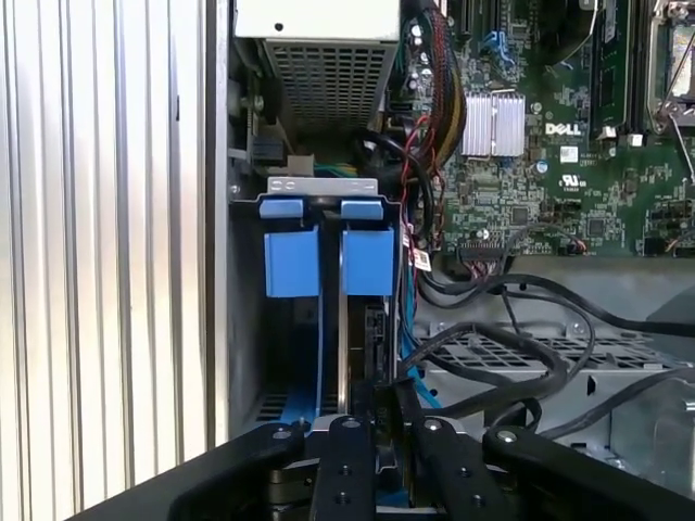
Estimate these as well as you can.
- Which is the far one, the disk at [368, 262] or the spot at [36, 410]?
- The spot at [36, 410]
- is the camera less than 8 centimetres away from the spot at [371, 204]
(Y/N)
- N
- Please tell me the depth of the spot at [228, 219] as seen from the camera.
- 16.4 centimetres
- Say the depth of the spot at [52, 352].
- 31.6 centimetres
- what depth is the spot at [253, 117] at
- 18.7 centimetres
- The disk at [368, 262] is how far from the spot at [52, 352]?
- 27.5 centimetres
